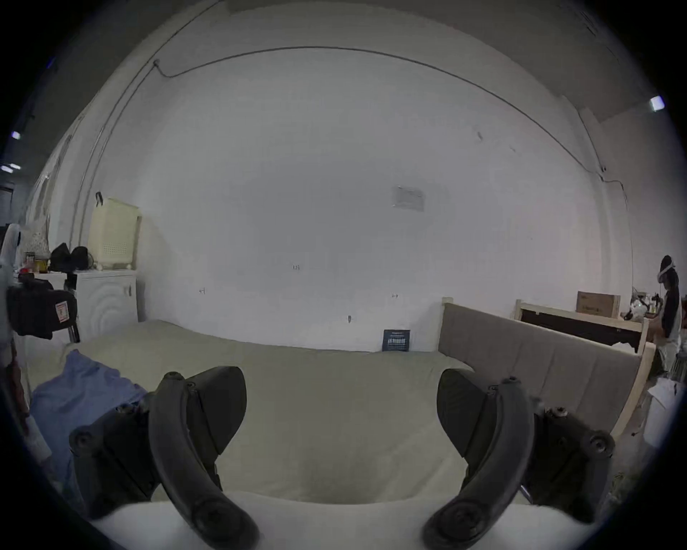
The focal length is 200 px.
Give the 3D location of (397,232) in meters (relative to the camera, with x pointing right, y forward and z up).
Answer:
(0.334, 1.218, 0.268)

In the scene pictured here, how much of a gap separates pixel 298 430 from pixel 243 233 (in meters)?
1.097

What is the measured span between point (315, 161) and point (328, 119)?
0.383 meters

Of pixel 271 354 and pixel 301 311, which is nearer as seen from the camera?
pixel 271 354

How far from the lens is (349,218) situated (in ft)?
3.921

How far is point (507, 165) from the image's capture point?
1290 mm

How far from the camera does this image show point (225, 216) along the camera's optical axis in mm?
1135

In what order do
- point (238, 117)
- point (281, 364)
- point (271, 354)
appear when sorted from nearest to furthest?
point (281, 364) < point (271, 354) < point (238, 117)

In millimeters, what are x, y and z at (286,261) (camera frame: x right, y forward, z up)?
(-334, 1168, 84)

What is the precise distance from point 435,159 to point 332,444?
1.679 meters

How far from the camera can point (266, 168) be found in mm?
1151

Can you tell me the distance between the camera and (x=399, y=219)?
3.997 ft

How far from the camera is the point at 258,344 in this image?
42.55 inches

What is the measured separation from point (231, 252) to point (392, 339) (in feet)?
3.750

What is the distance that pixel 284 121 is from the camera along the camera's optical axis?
1.146 m

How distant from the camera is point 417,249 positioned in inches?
48.33

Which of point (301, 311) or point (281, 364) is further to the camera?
point (301, 311)
